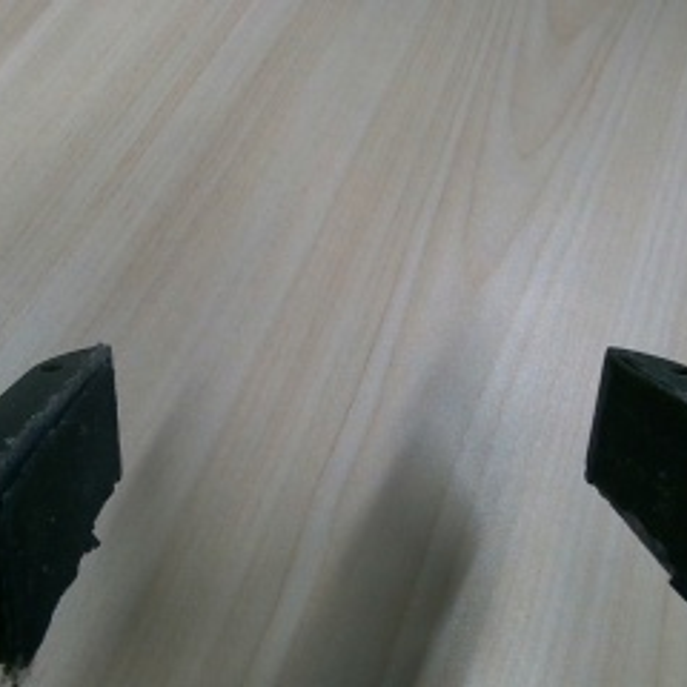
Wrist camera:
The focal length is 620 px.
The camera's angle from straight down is 22 deg.
